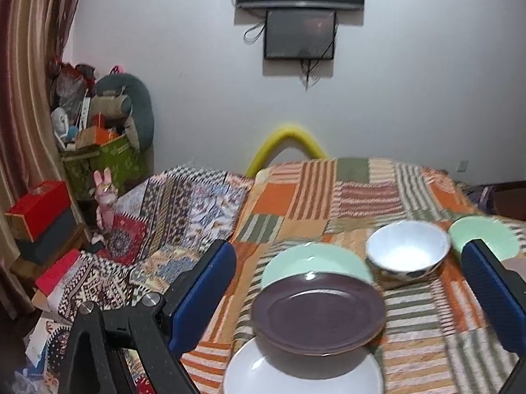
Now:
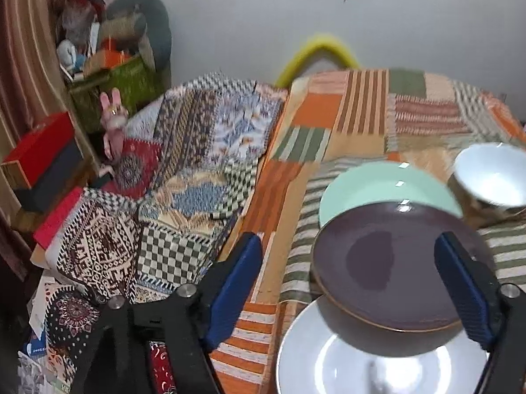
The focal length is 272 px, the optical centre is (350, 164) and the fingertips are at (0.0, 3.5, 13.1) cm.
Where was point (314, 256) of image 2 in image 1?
[252, 308]
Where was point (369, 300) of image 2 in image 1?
[291, 336]
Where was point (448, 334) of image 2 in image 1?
[353, 363]
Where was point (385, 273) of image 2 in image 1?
[302, 319]
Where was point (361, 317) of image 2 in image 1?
[285, 348]
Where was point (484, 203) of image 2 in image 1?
[388, 271]
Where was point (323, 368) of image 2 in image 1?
[257, 382]
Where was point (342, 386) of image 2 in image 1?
out of view
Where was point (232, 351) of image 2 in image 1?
[197, 373]
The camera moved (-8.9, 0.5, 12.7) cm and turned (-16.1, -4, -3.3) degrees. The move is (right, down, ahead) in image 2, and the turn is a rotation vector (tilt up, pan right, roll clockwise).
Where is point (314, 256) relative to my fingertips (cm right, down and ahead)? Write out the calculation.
In image 1: (252, 308)
Lens distortion: too large to triangulate
Depth ≈ 25.7 cm
Right of the camera ≈ -3.5 cm
Down from the camera ≈ 9.2 cm
From the fingertips = (right, down, depth) − fingertips = (-3.5, 9.2, 25.7) − (0.0, 3.5, 13.1) = (-3.5, 5.7, 12.6) cm
If I closed now, would that point be between the fingertips? no
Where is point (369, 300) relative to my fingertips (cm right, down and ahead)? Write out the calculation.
In image 1: (291, 336)
Lens distortion: too large to triangulate
Depth ≈ 22.6 cm
Right of the camera ≈ 1.8 cm
Down from the camera ≈ 12.5 cm
From the fingertips = (right, down, depth) − fingertips = (1.8, 12.5, 22.6) − (0.0, 3.5, 13.1) = (1.8, 9.0, 9.5) cm
If I closed now, would that point be between the fingertips? no
